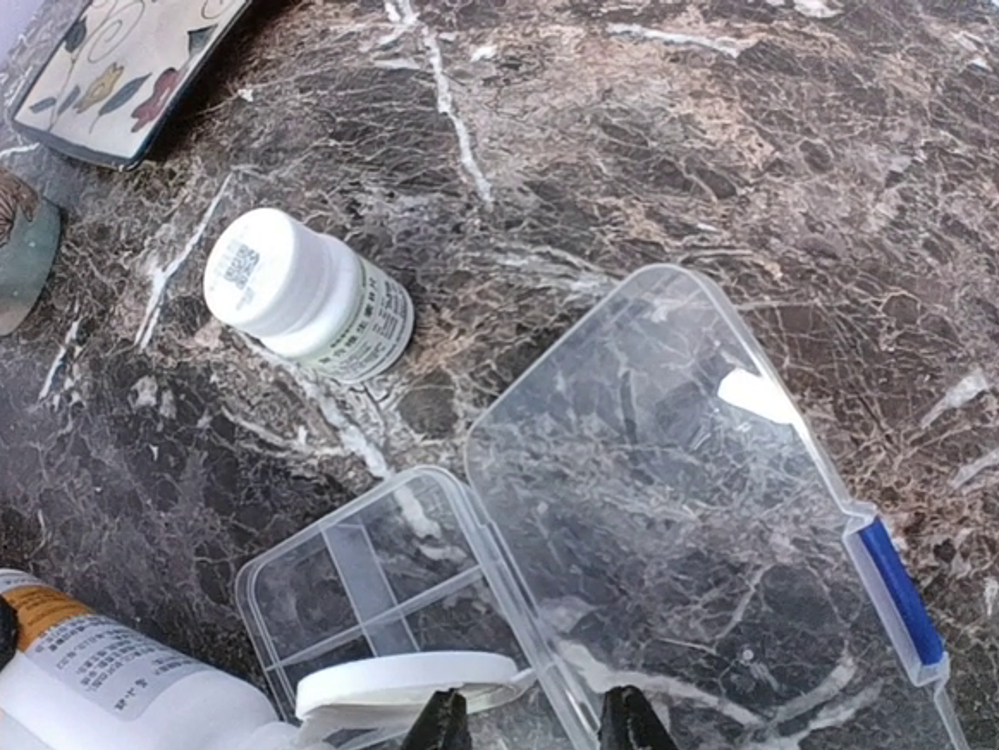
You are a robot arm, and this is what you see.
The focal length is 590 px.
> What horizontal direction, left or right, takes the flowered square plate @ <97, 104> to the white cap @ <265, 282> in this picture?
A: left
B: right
B
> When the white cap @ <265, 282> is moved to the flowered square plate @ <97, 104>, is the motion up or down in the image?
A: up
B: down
A
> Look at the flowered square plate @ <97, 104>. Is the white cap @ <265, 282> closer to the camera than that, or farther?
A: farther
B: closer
B
